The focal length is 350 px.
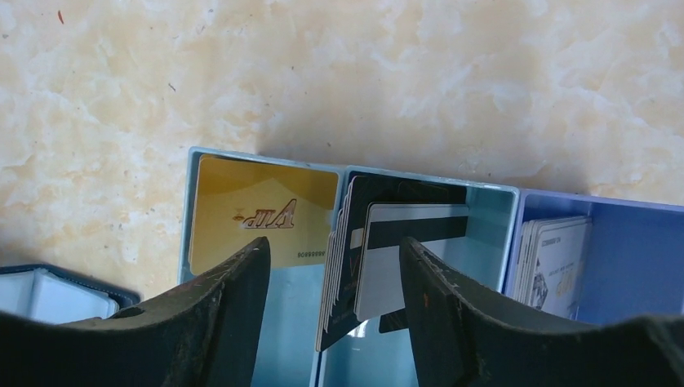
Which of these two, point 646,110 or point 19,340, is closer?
point 19,340

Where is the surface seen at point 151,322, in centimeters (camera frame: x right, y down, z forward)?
(-3.4, 2.3, 6.3)

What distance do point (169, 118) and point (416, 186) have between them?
17.3 cm

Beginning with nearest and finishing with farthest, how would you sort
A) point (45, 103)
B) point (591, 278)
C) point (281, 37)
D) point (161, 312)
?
point (161, 312), point (591, 278), point (281, 37), point (45, 103)

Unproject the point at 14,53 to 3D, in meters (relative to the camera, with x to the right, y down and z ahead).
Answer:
(-0.231, -0.098, 0.248)

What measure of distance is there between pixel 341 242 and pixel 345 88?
0.381 feet

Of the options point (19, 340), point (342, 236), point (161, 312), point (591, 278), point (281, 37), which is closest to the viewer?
point (19, 340)

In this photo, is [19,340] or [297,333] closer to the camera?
[19,340]

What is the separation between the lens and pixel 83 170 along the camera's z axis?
24.9 centimetres

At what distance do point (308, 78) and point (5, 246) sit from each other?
0.849ft

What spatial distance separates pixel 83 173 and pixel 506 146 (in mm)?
287

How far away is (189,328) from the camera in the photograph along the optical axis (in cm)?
6.7

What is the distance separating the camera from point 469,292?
0.088 metres

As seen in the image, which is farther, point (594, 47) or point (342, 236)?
point (594, 47)

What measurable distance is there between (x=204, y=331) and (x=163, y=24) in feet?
0.757

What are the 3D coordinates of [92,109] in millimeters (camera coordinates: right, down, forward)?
(-174, -58, 245)

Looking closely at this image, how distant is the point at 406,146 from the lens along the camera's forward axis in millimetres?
222

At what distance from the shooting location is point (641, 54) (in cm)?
20.2

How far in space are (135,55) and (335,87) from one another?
13.8 centimetres

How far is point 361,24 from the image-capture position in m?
0.219

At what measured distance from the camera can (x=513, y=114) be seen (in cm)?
21.3

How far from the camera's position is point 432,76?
0.217 m

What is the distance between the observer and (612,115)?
0.677ft
